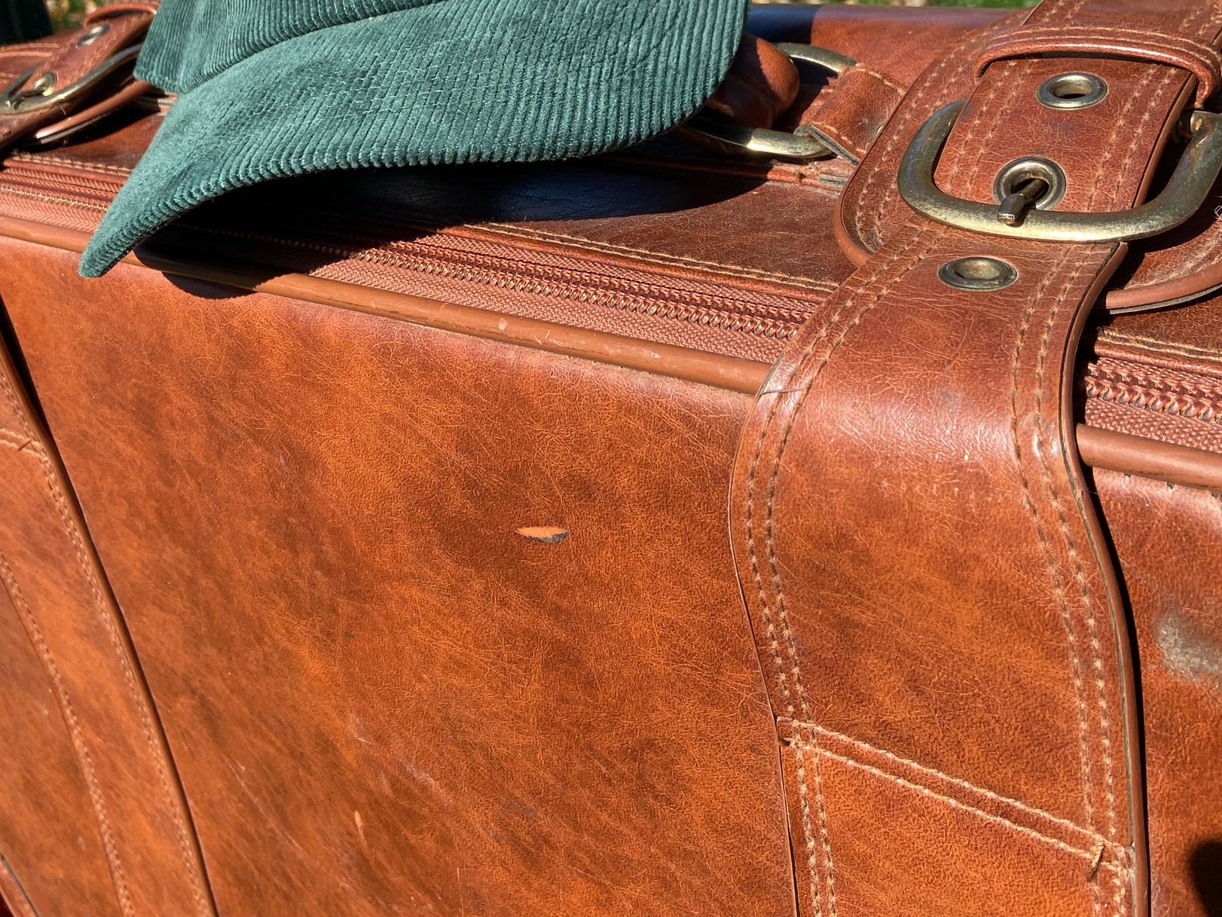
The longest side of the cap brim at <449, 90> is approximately 17.5 centimeters.
